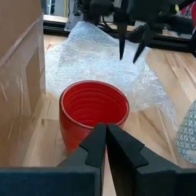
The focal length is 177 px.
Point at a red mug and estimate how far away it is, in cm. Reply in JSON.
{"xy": [93, 111], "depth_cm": 26.6}
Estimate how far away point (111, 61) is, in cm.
50.1
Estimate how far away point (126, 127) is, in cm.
33.5
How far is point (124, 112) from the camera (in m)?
0.226
